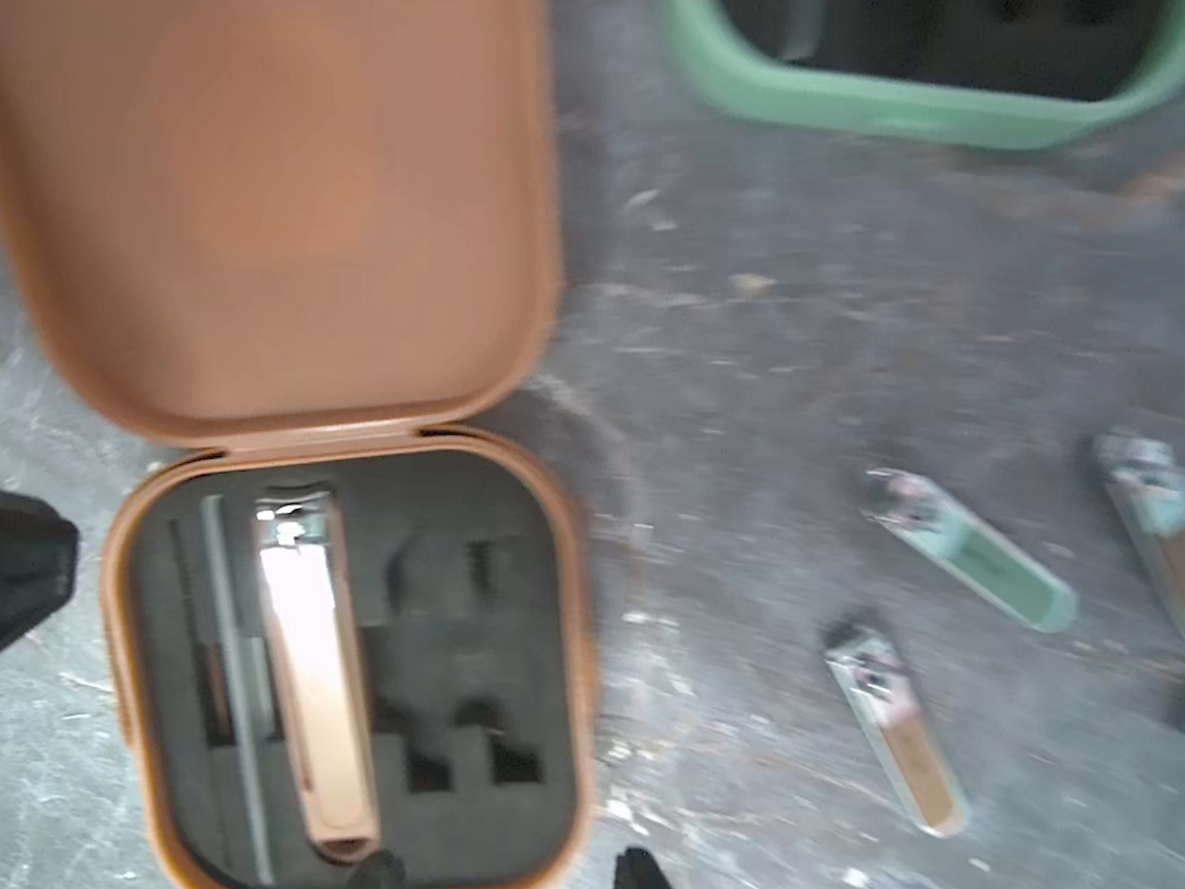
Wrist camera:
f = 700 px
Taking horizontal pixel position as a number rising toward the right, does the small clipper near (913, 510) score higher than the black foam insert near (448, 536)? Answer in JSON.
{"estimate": "yes"}
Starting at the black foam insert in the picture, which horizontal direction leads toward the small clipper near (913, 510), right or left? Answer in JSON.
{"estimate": "right"}
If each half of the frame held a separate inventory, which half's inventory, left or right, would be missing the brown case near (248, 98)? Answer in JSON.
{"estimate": "right"}
